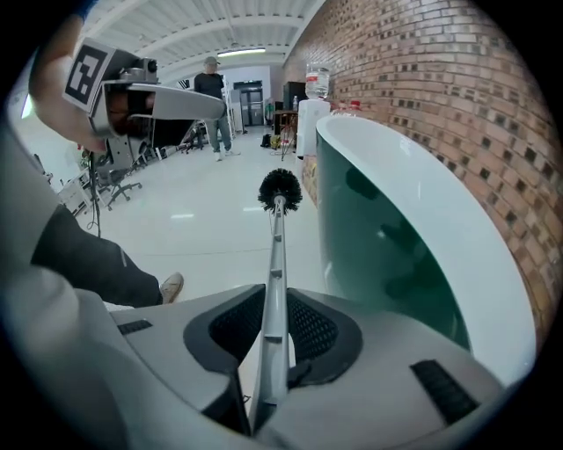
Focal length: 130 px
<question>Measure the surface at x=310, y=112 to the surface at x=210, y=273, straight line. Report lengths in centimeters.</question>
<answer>About 168.6 cm, straight-line.</answer>
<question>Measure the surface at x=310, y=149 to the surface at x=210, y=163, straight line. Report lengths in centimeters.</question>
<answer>About 167.0 cm, straight-line.</answer>
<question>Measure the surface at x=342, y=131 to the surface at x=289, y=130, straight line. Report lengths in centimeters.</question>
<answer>About 216.3 cm, straight-line.</answer>
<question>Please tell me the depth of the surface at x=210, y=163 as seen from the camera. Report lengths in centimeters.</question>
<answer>Looks like 205.2 cm.</answer>
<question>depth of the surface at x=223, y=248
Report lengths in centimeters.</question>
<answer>77.7 cm, roughly.</answer>
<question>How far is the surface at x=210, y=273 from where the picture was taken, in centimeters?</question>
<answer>Roughly 64.6 cm from the viewpoint.</answer>
